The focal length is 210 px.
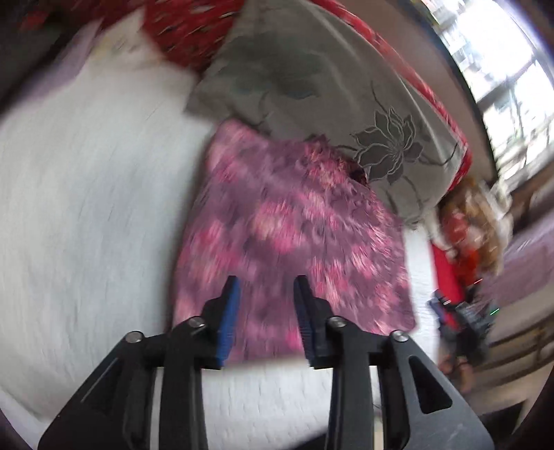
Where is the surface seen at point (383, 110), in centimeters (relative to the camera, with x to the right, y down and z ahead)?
(20.0, -21.0, 29.5)

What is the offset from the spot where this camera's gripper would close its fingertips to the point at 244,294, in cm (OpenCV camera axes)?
(-2.2, 2.1, 4.4)

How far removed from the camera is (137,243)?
6.04 inches

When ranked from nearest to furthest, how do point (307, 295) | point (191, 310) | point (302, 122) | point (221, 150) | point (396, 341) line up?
point (396, 341), point (307, 295), point (191, 310), point (221, 150), point (302, 122)

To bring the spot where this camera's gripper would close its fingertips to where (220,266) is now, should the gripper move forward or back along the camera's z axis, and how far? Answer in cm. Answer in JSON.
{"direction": "forward", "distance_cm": 4.1}

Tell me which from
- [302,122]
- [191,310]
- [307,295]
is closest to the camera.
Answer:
[307,295]

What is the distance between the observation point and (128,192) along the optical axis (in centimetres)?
16.4

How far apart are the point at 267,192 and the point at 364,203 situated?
0.218 meters

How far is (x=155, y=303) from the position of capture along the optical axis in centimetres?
14.4

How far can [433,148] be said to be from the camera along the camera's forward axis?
1.072 ft

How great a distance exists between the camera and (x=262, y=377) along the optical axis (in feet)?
0.579

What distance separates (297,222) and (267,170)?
0.071 m

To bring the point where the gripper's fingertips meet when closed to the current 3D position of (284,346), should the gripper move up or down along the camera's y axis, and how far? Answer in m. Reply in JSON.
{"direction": "down", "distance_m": 0.071}

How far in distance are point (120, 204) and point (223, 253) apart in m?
0.106

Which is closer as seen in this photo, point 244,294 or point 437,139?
point 244,294

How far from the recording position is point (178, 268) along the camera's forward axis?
15.0cm

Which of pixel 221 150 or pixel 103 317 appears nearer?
pixel 103 317

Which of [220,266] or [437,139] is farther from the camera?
[437,139]

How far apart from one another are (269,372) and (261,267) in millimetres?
114

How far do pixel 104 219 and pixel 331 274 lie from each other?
0.794 ft

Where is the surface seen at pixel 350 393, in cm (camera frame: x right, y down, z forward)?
(2.4, 4.9, 4.6)

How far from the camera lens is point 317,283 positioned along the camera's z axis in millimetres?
217

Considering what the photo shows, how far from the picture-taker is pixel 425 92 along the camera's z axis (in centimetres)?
31.1

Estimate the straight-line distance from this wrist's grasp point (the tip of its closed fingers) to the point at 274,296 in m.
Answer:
0.061

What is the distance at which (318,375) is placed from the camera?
0.687 ft

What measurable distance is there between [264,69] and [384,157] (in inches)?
10.47

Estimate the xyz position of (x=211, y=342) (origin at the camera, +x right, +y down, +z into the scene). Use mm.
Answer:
(-23, 43, 70)
